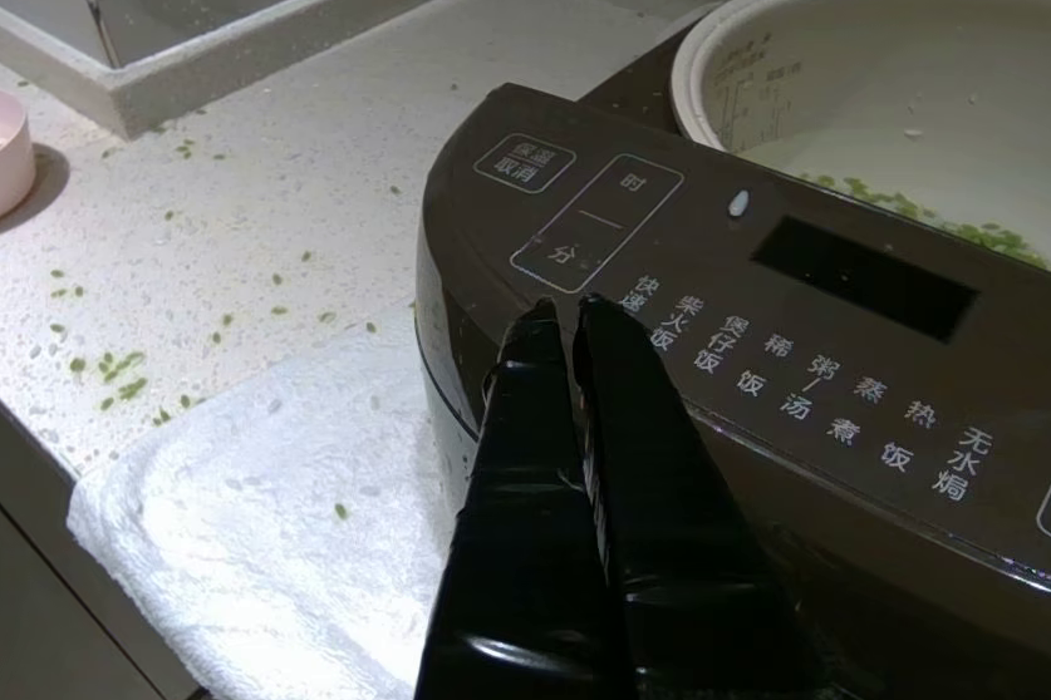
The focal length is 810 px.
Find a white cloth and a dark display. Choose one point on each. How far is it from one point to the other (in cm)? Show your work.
White cloth: pixel (280, 587), depth ~ 33.3 cm
Dark display: pixel (805, 252), depth ~ 17.4 cm
Difference across the image ~ 19.8 cm
Depth difference = 33.3 - 17.4 = 15.9 cm
Total distance = sqrt(difference across the image**2 + depth difference**2) = sqrt(19.8**2 + 15.9**2) = 25.4 cm
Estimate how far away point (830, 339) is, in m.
0.160
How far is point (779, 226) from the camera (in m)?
0.179
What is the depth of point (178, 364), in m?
0.428
